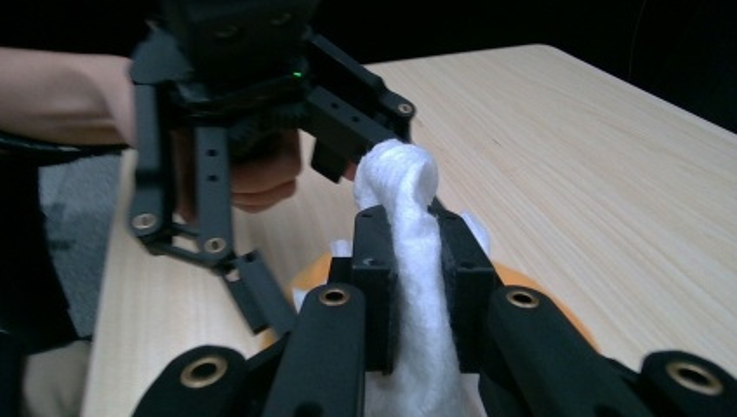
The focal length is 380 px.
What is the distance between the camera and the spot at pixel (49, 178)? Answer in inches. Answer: 55.2 inches
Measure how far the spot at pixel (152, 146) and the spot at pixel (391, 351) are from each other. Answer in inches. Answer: 4.1 inches
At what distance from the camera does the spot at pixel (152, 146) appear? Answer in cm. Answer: 12.7 centimeters
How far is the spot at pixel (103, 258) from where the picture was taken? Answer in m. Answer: 1.120 meters
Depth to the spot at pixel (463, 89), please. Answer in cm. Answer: 47.4 centimeters
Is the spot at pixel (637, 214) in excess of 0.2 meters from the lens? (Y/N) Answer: Y
